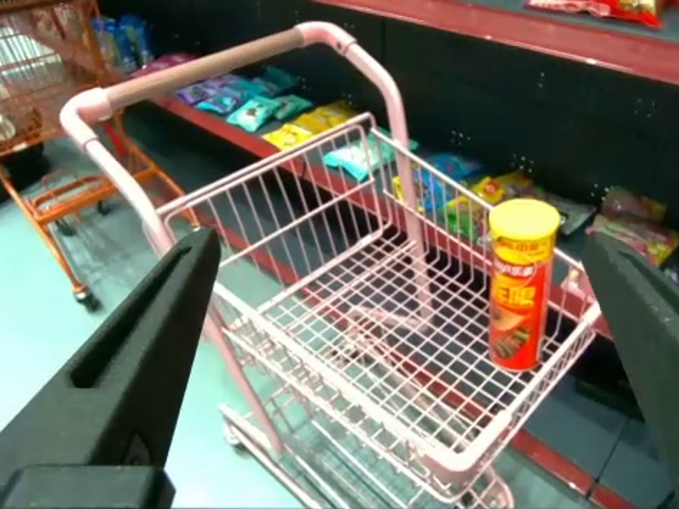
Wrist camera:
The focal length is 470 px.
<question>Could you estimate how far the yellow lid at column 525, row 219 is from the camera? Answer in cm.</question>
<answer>47.0 centimeters</answer>
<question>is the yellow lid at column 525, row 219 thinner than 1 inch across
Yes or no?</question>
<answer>no</answer>
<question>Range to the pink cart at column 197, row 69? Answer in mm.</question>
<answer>604 millimeters</answer>
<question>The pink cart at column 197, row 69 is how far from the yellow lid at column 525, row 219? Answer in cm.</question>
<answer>45.2 centimeters</answer>
